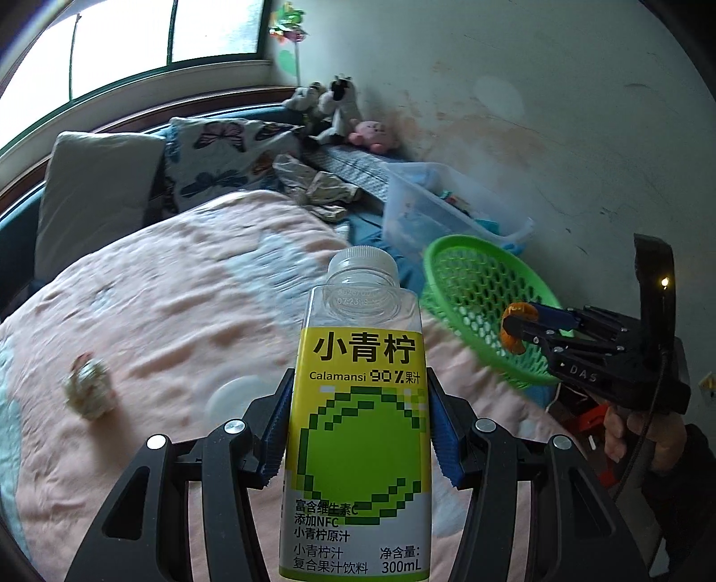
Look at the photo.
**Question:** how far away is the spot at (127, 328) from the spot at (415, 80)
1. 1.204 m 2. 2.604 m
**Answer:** 1

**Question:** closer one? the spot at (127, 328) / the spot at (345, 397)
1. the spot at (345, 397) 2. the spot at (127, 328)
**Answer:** 1

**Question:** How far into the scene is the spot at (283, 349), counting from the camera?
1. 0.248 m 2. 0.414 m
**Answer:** 1

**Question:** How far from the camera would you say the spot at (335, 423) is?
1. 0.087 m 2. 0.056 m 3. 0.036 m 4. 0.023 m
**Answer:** 1

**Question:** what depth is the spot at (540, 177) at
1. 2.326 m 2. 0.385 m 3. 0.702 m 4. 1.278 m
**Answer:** 3

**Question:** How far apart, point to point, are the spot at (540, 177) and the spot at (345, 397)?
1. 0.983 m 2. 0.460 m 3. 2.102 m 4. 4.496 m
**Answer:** 1

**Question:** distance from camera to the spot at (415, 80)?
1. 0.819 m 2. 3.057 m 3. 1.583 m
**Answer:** 1

